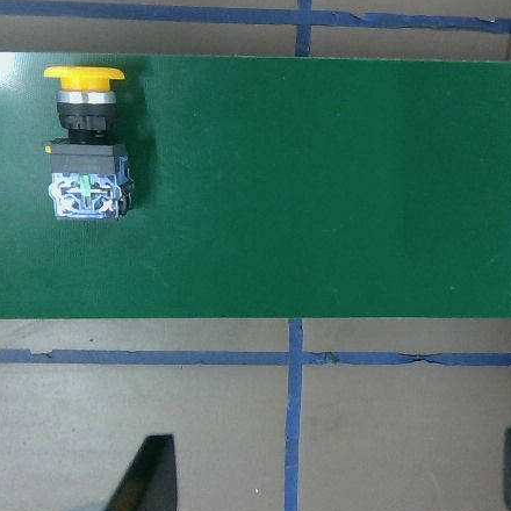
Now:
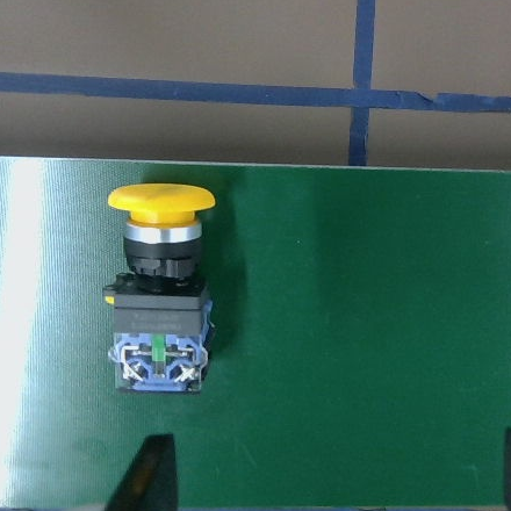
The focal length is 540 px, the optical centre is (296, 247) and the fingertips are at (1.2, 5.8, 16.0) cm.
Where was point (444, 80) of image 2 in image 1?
[370, 3]
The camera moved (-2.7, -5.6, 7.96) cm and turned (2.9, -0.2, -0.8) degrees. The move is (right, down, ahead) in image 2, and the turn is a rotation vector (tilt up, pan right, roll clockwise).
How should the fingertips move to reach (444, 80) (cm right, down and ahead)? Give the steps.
In image 1: (370, 3)
Lens distortion: small
Without the rotation = (370, 3) rotated by (-2.9, 0.2, 0.8) degrees = (373, 36)
Disparity in x = 373 - 444 = -71 px
Pixels from centre = 373 - 296 = 77 px
Depth = (focal length * move right - pixels from centre * move ahead) / disparity = (540 * (-2.7) - 77 * 7.96) / (-71) = (-1458 - 612.92) / (-71) = -2070.92 / (-71) = 29.2 cm
Right of the camera = (x - centre x) * depth / focal length = (444 - 296) * 29.2 / 540 = 8.0 cm
Down from the camera = (y - centre y) * depth / focal length = (80 - 247) * 29.2 / 540 = -9.0 cm
Offset = (right, down, depth) - fingertips = (8.0, -9.0, 29.2) - (1.2, 5.8, 16.0) = (6.8, -14.8, 13.2) cm
If I closed now, would that point be between the fingertips? no
